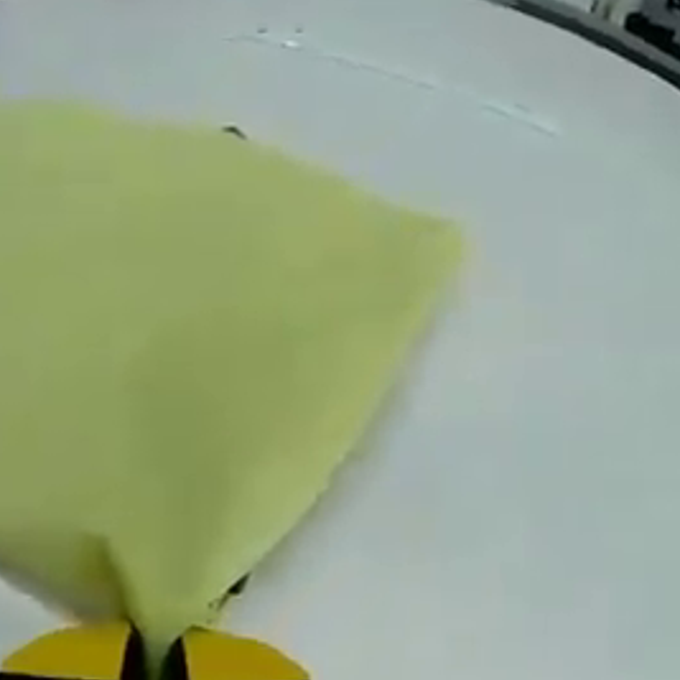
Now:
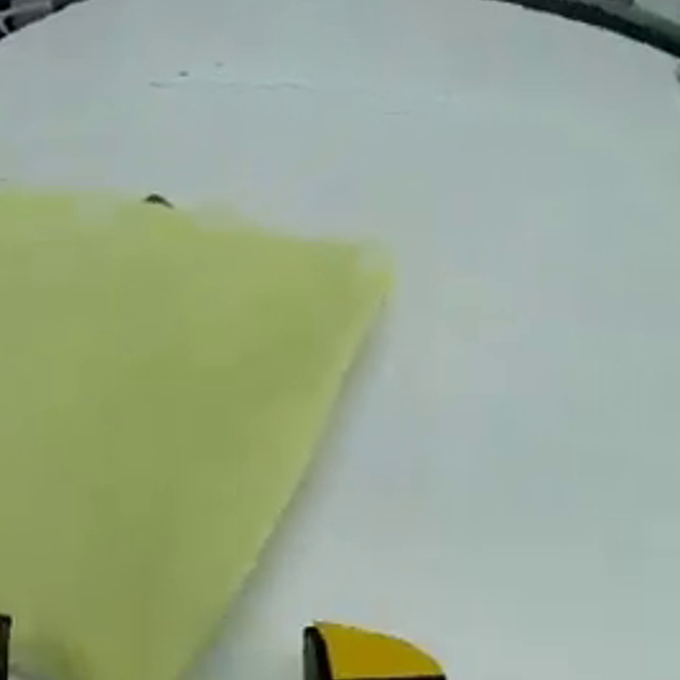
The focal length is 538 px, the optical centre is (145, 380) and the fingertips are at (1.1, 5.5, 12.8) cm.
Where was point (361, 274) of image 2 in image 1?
[439, 246]
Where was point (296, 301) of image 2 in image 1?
[372, 256]
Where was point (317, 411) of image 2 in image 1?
[387, 365]
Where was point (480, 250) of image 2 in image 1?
[545, 253]
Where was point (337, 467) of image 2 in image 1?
[399, 428]
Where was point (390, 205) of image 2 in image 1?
[464, 191]
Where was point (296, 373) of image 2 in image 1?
[370, 323]
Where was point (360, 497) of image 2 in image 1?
[420, 461]
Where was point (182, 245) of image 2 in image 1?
[261, 179]
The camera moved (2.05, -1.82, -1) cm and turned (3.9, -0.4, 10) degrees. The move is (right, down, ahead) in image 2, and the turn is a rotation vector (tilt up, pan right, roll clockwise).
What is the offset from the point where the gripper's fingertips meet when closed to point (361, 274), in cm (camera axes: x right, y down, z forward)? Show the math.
In image 1: (439, 246)
Lens distortion: too large to triangulate
Depth ≈ 21.1 cm
Right of the camera ≈ 9.1 cm
Down from the camera ≈ -4.5 cm
From the fingertips = (right, down, depth) − fingertips = (9.1, -4.5, 21.1) − (1.1, 5.5, 12.8) = (8.0, -10.0, 8.3) cm
Between the fingers? no
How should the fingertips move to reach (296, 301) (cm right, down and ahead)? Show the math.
In image 1: (372, 256)
Lens distortion: too large to triangulate
Depth ≈ 20.4 cm
Right of the camera ≈ 5.9 cm
Down from the camera ≈ -3.1 cm
From the fingertips = (right, down, depth) − fingertips = (5.9, -3.1, 20.4) − (1.1, 5.5, 12.8) = (4.8, -8.6, 7.6) cm
Between the fingers? no
